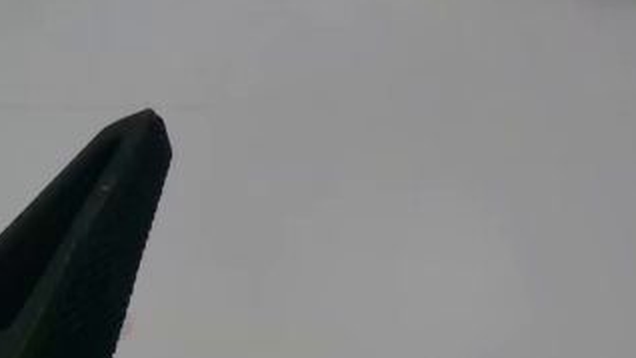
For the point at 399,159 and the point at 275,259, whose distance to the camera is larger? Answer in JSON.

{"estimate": "point at 399,159"}

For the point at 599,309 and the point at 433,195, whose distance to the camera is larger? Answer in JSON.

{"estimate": "point at 433,195"}

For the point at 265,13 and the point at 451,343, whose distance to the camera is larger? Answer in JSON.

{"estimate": "point at 265,13"}

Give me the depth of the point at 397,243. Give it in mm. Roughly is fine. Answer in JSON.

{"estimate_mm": 285}

